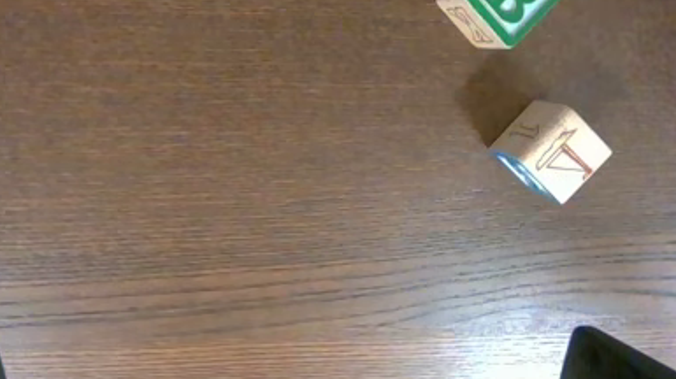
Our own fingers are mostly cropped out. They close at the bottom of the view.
> What is the forward (approach-axis) distance from the jaw tips to the blue-marked block?
[A] 67 mm
[B] 143 mm
[C] 31 mm
[D] 15 mm
B
> Does the blue-marked block lie left or right of the jaws?
[A] left
[B] right
B
